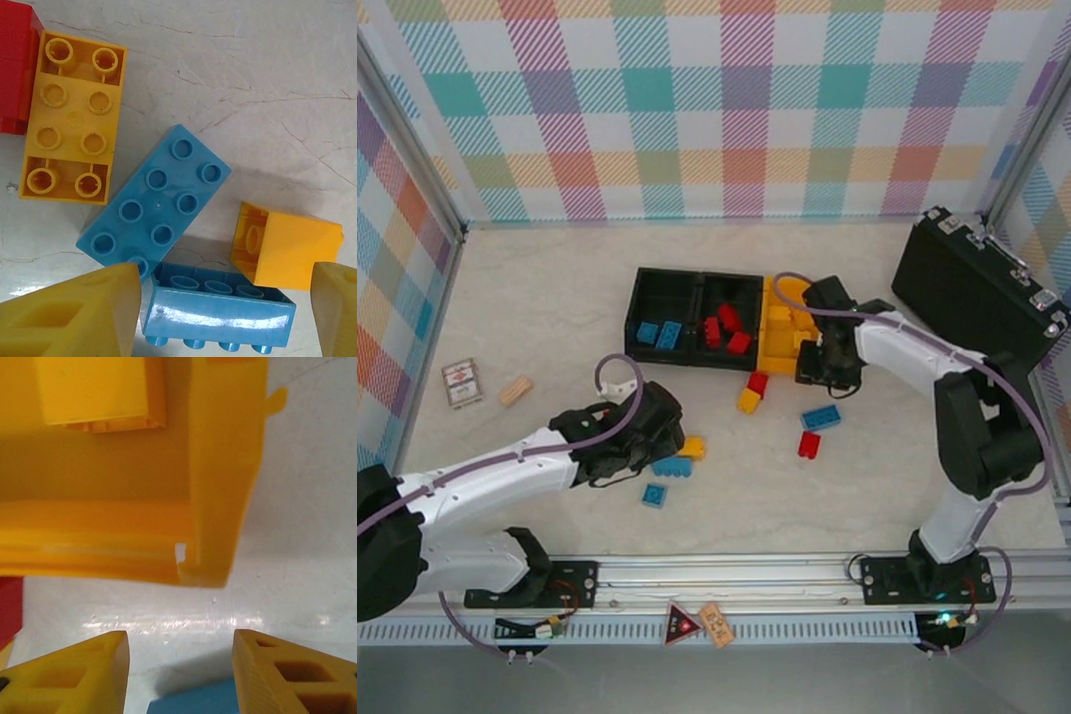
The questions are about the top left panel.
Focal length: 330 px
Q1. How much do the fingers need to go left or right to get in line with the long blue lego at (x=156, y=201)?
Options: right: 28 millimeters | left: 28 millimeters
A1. left: 28 millimeters

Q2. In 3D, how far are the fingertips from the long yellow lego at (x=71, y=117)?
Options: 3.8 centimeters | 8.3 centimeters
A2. 8.3 centimeters

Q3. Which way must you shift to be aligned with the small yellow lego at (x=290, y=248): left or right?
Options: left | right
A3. right

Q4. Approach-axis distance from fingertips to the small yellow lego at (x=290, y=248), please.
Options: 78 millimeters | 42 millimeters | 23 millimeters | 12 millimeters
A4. 42 millimeters

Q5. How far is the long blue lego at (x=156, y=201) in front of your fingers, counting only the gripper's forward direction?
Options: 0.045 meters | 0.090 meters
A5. 0.045 meters

